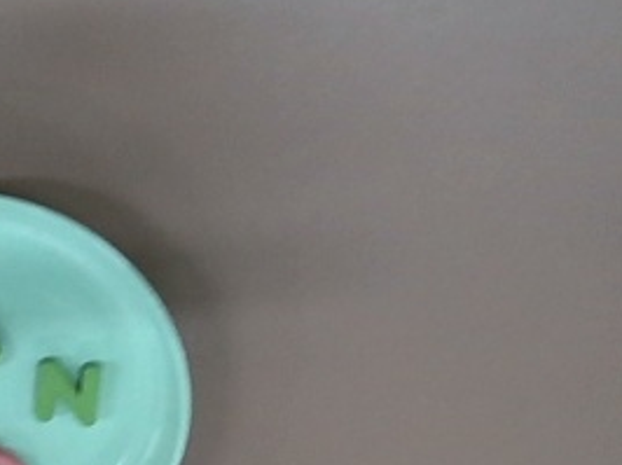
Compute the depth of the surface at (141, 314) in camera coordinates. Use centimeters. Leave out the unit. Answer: 41.1
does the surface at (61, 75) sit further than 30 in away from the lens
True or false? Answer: False
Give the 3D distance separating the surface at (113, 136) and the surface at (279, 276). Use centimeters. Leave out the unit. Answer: 10.0
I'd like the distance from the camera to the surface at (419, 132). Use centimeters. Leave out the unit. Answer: 41.5
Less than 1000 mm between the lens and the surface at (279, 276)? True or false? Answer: True
